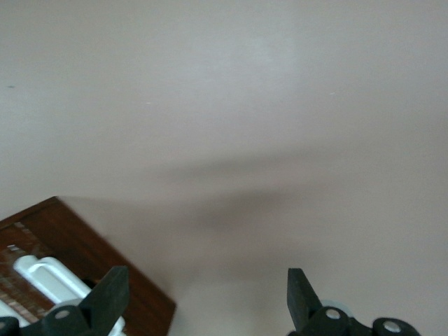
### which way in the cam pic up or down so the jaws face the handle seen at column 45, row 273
Down, as the camera sees it.

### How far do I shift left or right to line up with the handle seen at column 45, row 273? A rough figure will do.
For the handle seen at column 45, row 273: 26cm left.

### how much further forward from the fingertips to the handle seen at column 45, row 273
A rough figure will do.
22cm along the approach axis.

